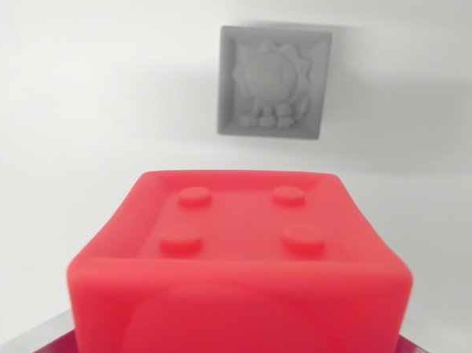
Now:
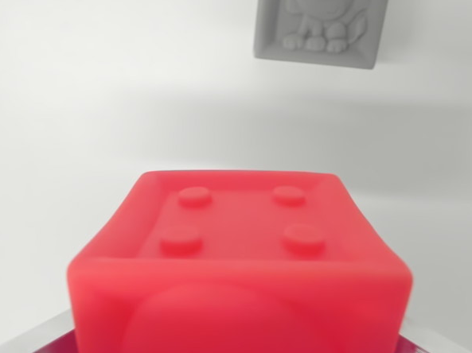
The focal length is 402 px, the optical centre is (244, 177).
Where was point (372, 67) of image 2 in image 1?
[317, 137]
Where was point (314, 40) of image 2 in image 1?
[266, 118]
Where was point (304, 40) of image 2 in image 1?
[257, 118]
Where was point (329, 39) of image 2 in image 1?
[279, 117]
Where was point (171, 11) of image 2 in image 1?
[148, 85]
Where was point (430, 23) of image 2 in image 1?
[376, 84]
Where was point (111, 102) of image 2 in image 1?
[100, 164]
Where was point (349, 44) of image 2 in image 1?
[296, 120]
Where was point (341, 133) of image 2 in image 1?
hidden
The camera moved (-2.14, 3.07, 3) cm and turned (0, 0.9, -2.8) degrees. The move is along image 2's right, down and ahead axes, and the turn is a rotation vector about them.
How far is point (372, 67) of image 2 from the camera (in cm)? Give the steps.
Same point in image 1: (317, 137)
Lens distortion: small
With the camera's turn undone = (317, 137) rotated by (0, -0.9, 2.8) degrees = (312, 141)
Shift in y = 141 - 67 = 74 px
Pixels from centre = 141 - 177 = -36 px
Depth = (focal length * move down - pixels from centre * move ahead) / shift = (402 * 3.07 - (-36) * 3) / 74 = (1234.14 - (-108)) / 74 = 1342.14 / 74 = 18.1 cm
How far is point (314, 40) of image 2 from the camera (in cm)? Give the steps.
Same point in image 1: (266, 118)
Lens distortion: small
With the camera's turn undone = (266, 118) rotated by (0, -0.9, 2.8) degrees = (263, 119)
Shift in y = 119 - 40 = 79 px
Pixels from centre = 119 - 177 = -58 px
Depth = (focal length * move down - pixels from centre * move ahead) / shift = (402 * 3.07 - (-58) * 3) / 79 = (1234.14 - (-174)) / 79 = 1408.14 / 79 = 17.8 cm
